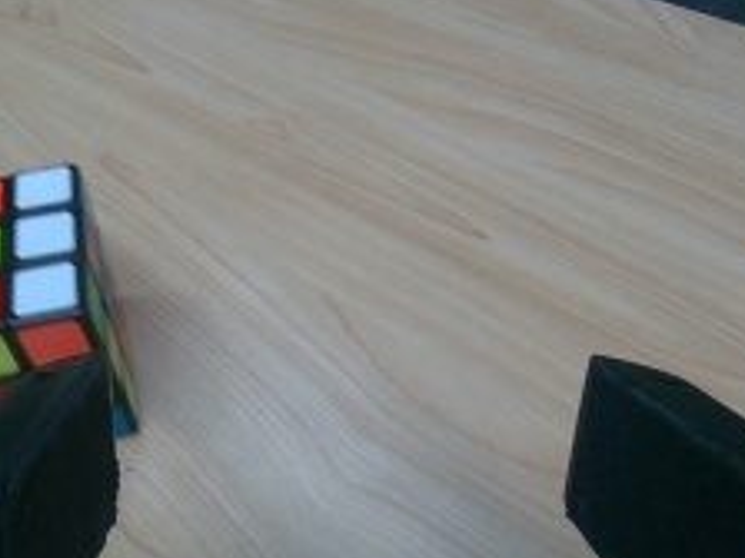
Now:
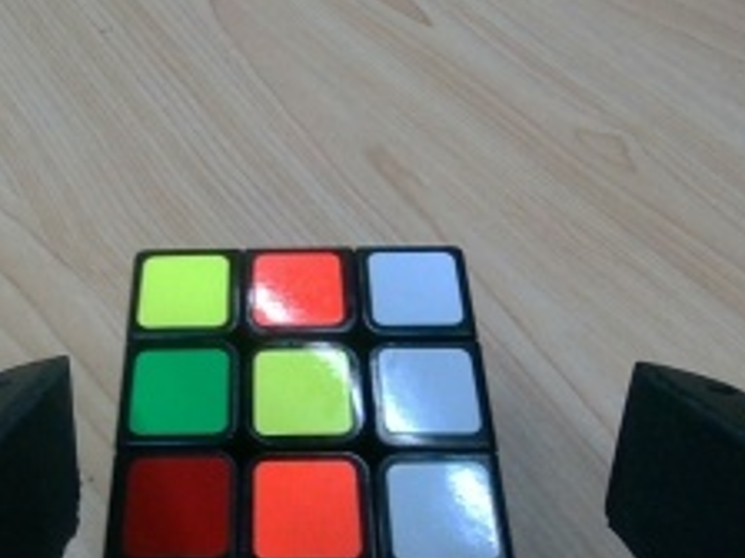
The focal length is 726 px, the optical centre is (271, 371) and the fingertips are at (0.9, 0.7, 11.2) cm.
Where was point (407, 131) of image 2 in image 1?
[128, 141]
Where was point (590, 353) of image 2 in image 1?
[251, 253]
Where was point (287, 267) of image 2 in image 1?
out of view
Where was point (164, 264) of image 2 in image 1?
out of view
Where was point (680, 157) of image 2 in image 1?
[322, 126]
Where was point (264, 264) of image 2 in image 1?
out of view
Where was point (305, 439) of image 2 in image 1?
out of view
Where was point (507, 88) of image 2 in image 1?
[202, 103]
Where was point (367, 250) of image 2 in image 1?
[16, 175]
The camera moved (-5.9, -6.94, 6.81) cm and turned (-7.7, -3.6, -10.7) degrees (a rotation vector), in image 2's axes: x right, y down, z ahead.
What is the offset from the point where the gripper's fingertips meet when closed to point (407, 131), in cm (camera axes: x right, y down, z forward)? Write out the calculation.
Match in image 1: (128, 141)
Lens distortion: small
Without the rotation = (128, 141) rotated by (7.7, 3.6, 10.7) degrees = (224, 11)
Shift in x = 224 - 407 = -183 px
Pixels from centre = 224 - 271 = -47 px
Depth = (focal length × move right - pixels from centre × move ahead) / shift = (726 × (-5.9) - (-47) × 6.81) / (-183) = (-4283.4 - (-320.07)) / (-183) = -3963.33 / (-183) = 21.7 cm
Right of the camera = (x - centre x) × depth / focal length = (407 - 271) × 21.7 / 726 = 4.1 cm
Down from the camera = (y - centre y) × depth / focal length = (131 - 371) × 21.7 / 726 = -7.2 cm
Offset = (right, down, depth) - fingertips = (4.1, -7.2, 21.7) - (0.9, 0.7, 11.2) = (3.2, -7.9, 10.5) cm
Is that point where the fingertips would close? no
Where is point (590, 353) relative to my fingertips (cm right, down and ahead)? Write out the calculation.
Match in image 1: (251, 253)
Lens distortion: small
Without the rotation = (251, 253) rotated by (7.7, 3.6, 10.7) degrees = (329, 153)
Shift in x = 329 - 590 = -261 px
Pixels from centre = 329 - 271 = 58 px
Depth = (focal length × move right - pixels from centre × move ahead) / shift = (726 × (-5.9) - 58 × 6.81) / (-261) = (-4283.4 - 394.98) / (-261) = -4678.38 / (-261) = 17.9 cm
Right of the camera = (x - centre x) × depth / focal length = (590 - 271) × 17.9 / 726 = 7.9 cm
Down from the camera = (y - centre y) × depth / focal length = (353 - 371) × 17.9 / 726 = -0.4 cm
Offset = (right, down, depth) - fingertips = (7.9, -0.4, 17.9) - (0.9, 0.7, 11.2) = (7.0, -1.1, 6.7) cm
Is that point where the fingertips would close? no
